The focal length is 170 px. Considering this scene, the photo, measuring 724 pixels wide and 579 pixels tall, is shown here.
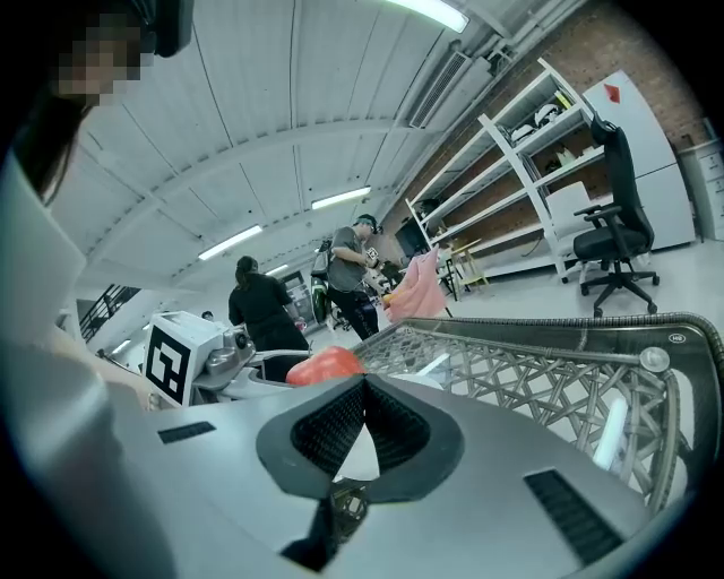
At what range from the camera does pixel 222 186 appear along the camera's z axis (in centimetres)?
176.0

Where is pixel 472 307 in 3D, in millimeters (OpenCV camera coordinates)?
(1416, 206, 2023)

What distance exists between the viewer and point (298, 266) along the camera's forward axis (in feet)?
16.79

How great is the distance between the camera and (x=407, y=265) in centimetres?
478.5

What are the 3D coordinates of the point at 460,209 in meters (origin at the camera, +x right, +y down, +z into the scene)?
(1.872, -1.590, 2.875)

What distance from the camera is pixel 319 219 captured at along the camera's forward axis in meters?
4.23

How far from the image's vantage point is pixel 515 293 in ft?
5.38

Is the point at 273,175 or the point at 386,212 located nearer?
the point at 273,175

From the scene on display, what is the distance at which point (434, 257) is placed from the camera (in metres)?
1.53

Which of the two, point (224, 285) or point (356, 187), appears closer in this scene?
point (356, 187)

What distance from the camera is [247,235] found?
8.430 ft

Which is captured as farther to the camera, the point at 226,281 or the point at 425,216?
the point at 226,281

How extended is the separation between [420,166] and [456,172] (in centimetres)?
106.4

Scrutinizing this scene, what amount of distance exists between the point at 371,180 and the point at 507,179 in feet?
9.14

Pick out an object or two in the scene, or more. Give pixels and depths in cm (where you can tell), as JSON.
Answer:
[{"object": "apple", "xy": [324, 366], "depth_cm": 13.9}, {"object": "white cylinder", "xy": [611, 435]}]

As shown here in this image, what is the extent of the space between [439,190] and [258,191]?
332.1 centimetres

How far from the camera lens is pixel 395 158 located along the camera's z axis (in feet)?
10.01

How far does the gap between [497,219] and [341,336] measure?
4030 millimetres
